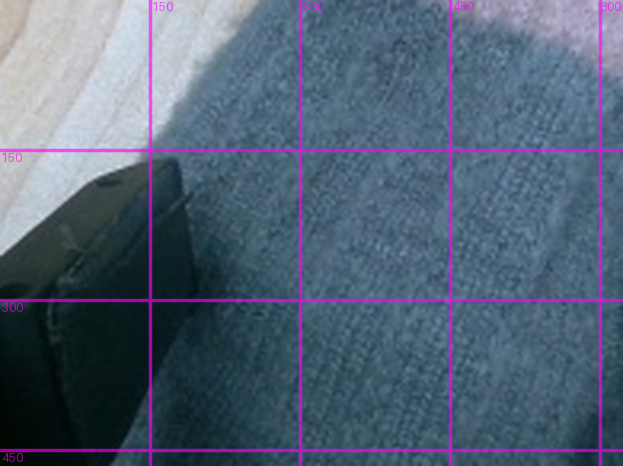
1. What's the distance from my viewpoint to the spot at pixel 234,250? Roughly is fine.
102 millimeters, roughly.
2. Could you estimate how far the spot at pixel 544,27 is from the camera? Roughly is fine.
Roughly 106 millimeters from the viewpoint.
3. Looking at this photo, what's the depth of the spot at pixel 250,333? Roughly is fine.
It's roughly 98 millimeters from the lens.
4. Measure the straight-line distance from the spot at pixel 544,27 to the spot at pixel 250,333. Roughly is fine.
Approximately 66 millimeters.
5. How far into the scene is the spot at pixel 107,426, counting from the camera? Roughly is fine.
The camera is 76 millimeters from the spot at pixel 107,426.
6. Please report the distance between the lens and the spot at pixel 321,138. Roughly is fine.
Somewhere near 106 millimeters.
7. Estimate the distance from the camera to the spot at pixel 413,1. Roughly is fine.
I'd estimate 111 millimeters.
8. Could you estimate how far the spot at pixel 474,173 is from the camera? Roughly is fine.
It's about 101 millimeters away.
